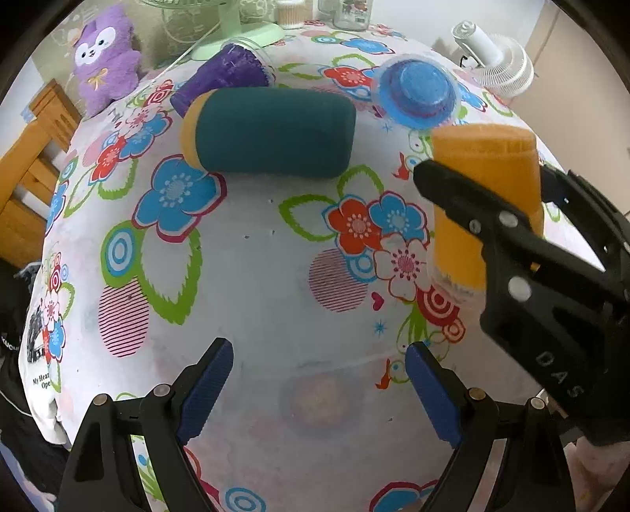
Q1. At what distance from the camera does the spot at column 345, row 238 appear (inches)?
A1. Roughly 5.9 inches.

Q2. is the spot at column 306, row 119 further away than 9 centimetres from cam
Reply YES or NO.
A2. YES.

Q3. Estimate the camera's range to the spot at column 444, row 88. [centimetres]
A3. Roughly 13.4 centimetres.

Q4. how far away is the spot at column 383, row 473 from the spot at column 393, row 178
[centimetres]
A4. Roughly 20.3 centimetres.

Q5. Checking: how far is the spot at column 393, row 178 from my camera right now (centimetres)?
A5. Roughly 16.5 centimetres.

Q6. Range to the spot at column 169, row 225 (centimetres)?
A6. Roughly 15.1 centimetres.

